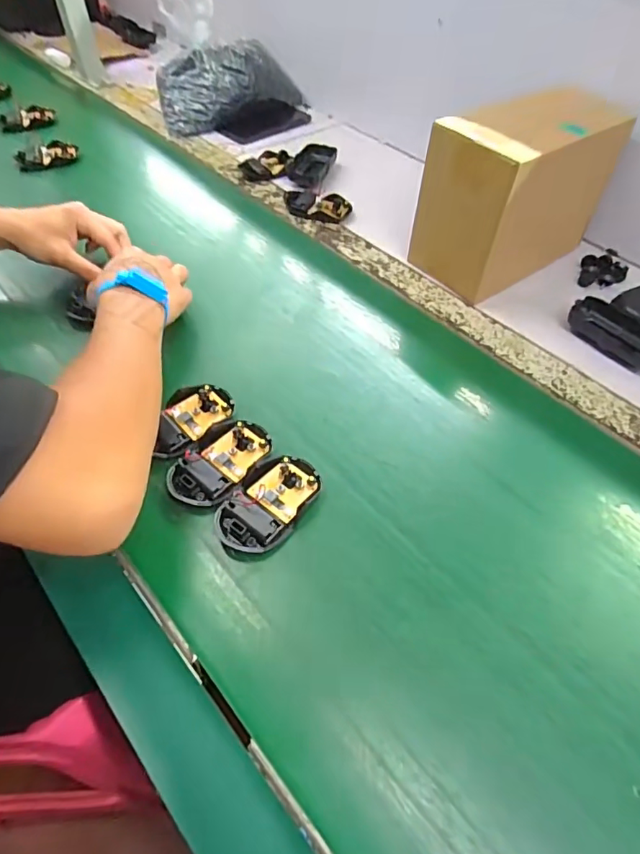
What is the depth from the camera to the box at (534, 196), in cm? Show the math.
Edges: (567, 86), (467, 302)
True span across the line of sight ≈ 27.6 cm
Span in pixels = sqrt((567 - 467)^2 + (302 - 86)^2) = 238 px
Focal length ≈ 510 px
Depth = focal length * true span / span in pixels = 510 * 27.6 / 238 = 59.1 cm
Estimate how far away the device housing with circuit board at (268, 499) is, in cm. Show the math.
Edges: (308, 463), (227, 549)
True span across the line of sight ≈ 9.8 cm
Span in pixels = sqrt((308 - 227)^2 + (549 - 463)^2) = 118 px
Depth = focal length * true span / span in pixels = 510 * 9.8 / 118 = 42.4 cm
